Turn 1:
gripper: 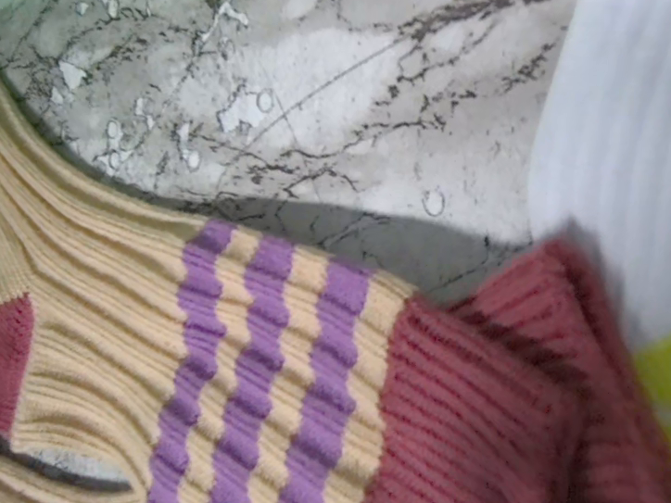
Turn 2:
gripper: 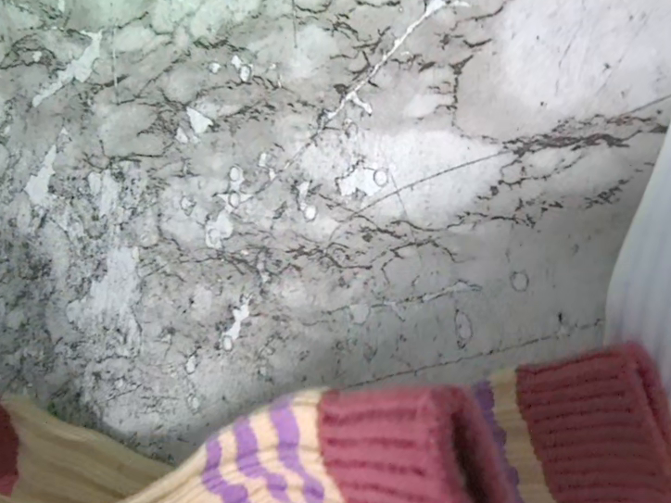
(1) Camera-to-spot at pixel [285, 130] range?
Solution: 221 mm.
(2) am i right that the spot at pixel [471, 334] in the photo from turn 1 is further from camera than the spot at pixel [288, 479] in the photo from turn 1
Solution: No.
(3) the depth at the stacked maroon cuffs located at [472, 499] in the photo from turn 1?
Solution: 113 mm.
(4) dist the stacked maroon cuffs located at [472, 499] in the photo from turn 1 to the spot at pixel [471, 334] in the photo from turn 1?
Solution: 28 mm.
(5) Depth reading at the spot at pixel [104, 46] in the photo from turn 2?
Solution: 274 mm.
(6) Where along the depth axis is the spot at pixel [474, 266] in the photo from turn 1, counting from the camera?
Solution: 131 mm.
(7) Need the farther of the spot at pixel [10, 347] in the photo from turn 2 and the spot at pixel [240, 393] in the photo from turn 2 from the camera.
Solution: The spot at pixel [10, 347] in the photo from turn 2.
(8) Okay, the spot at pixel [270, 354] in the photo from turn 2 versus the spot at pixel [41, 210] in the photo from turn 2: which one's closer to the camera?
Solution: The spot at pixel [270, 354] in the photo from turn 2.
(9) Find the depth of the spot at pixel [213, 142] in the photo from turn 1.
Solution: 180 mm.
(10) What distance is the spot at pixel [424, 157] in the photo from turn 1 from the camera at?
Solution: 138 mm.
